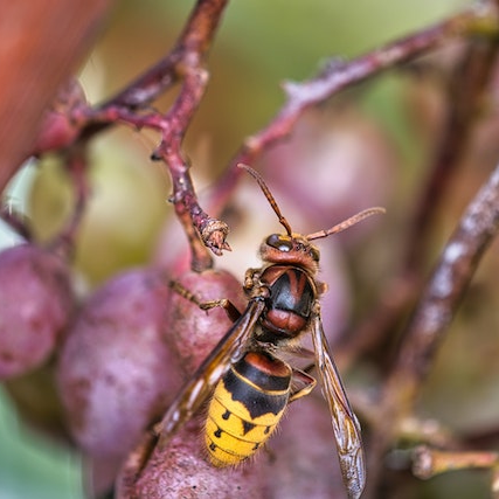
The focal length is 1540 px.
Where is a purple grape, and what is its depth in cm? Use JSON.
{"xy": [119, 362], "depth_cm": 16.8}
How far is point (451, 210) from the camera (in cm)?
21.9
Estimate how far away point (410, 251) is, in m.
0.22
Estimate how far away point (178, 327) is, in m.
0.15
